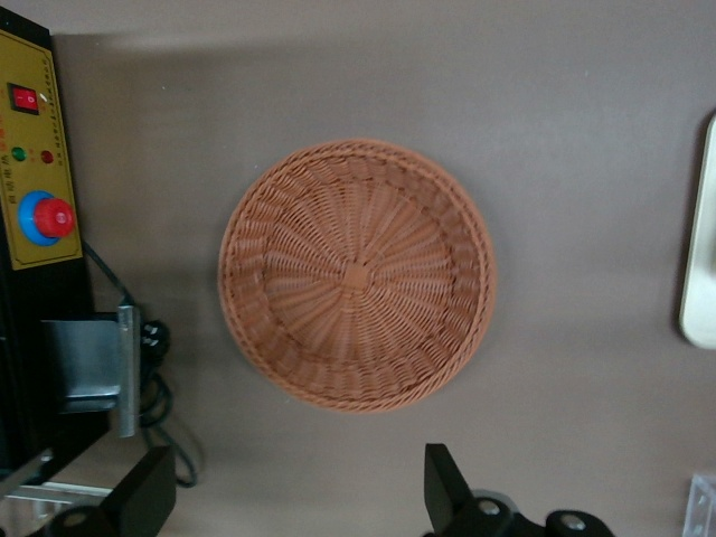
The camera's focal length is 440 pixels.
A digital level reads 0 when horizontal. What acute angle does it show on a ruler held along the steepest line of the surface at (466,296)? about 57 deg
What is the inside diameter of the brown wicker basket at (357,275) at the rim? about 27 cm
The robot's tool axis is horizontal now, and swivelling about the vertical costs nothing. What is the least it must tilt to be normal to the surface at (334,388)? about 34 deg
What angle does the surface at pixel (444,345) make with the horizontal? about 55 deg
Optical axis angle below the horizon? about 79 deg
